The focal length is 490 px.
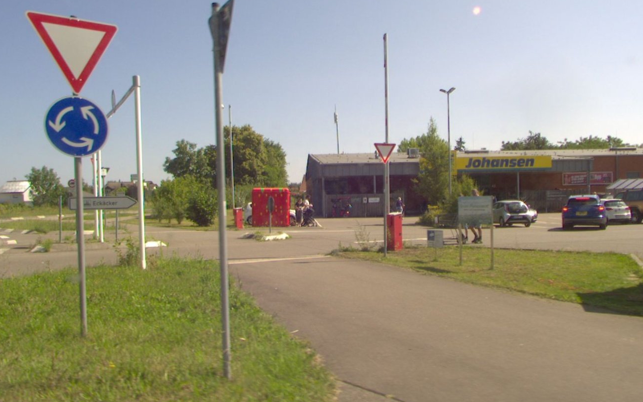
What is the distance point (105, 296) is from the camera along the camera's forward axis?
731 cm

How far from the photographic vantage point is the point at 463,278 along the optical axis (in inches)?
374

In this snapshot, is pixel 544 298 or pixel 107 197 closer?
pixel 544 298

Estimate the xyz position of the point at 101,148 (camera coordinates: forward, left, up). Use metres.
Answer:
(5.03, 2.27, 0.52)

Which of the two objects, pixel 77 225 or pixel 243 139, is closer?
pixel 77 225

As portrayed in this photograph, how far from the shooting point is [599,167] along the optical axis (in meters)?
49.5

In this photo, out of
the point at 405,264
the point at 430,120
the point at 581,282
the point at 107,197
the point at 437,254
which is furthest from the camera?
the point at 430,120

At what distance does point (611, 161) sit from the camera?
163ft

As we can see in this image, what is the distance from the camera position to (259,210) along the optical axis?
28037mm

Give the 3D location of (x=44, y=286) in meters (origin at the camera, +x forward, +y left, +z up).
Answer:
(7.69, 4.39, -1.30)

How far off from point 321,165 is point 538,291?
3415cm

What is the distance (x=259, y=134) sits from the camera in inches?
2755

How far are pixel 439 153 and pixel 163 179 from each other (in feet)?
77.8

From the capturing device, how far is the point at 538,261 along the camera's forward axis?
37.5ft

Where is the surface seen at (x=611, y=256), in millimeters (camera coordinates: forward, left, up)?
(11798, -7037, -1298)

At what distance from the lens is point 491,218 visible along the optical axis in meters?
10.6

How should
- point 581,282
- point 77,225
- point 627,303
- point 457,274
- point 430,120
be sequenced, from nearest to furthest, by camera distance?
point 627,303 < point 581,282 < point 457,274 < point 77,225 < point 430,120

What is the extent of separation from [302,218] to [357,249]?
15.1 meters

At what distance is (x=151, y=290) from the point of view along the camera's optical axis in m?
7.83

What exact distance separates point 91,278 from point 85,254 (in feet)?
16.5

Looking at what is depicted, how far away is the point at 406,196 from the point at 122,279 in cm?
4143

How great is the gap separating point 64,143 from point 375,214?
3830 cm

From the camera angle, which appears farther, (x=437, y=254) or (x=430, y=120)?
(x=430, y=120)
